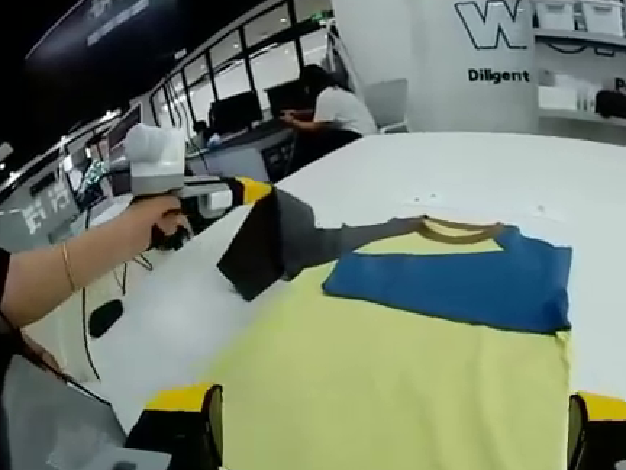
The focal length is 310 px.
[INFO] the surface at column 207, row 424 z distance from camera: 7.8 centimeters
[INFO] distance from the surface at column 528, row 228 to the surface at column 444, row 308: 21.3 centimeters
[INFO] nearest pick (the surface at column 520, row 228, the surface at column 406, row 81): The surface at column 520, row 228
